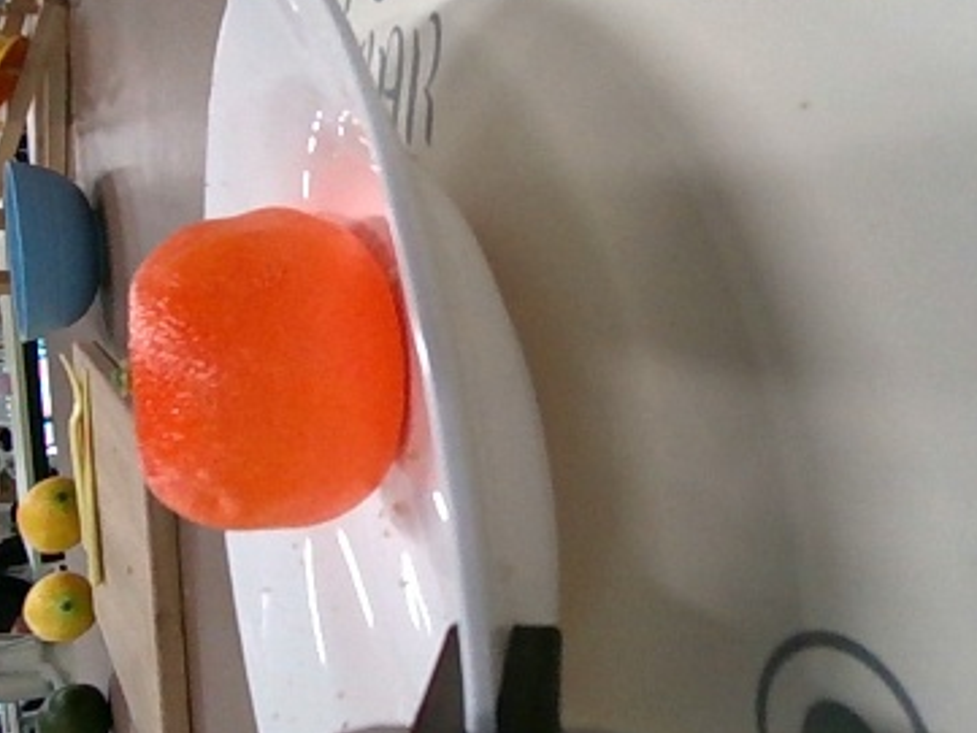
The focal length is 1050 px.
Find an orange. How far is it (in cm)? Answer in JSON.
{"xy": [263, 312], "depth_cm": 20.2}
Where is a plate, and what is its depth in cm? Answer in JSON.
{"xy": [347, 601], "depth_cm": 26.5}
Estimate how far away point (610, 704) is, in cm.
18.7
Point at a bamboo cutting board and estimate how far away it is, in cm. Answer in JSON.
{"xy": [139, 601], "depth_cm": 63.8}
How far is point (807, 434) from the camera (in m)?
0.139
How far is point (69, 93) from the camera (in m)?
0.848
